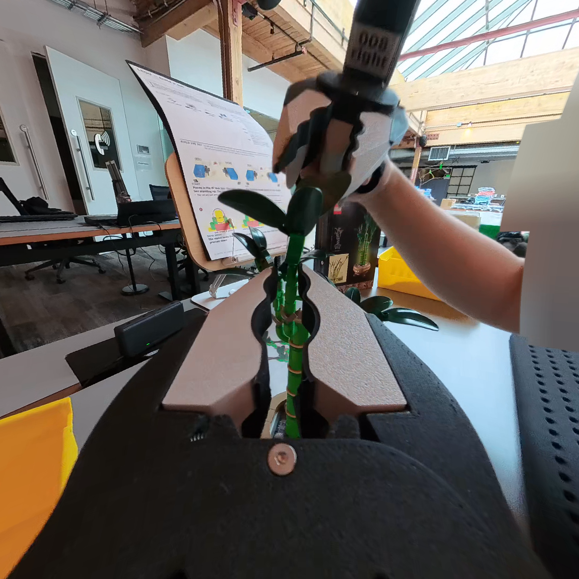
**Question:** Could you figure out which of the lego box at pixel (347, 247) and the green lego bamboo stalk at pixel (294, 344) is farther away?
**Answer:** The lego box is more distant.

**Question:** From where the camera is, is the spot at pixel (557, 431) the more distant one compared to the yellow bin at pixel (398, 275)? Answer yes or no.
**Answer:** no

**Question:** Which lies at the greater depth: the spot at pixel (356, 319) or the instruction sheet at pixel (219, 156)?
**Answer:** The instruction sheet at pixel (219, 156), it's more distant.

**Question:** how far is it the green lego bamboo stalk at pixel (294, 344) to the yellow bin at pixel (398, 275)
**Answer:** ~637 mm

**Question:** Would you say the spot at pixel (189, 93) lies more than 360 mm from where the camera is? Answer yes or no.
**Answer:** yes

